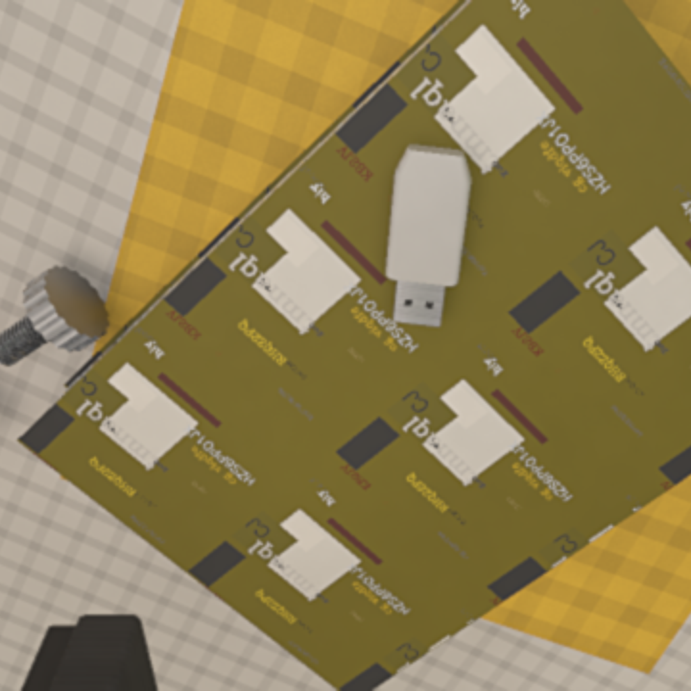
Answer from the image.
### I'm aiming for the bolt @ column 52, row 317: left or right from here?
left

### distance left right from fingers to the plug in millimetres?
10 mm left

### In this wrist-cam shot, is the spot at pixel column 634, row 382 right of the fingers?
yes

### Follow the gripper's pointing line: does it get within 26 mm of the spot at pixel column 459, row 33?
no

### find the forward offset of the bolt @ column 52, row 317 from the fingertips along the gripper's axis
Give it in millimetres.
~136 mm

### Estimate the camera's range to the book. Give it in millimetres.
~249 mm

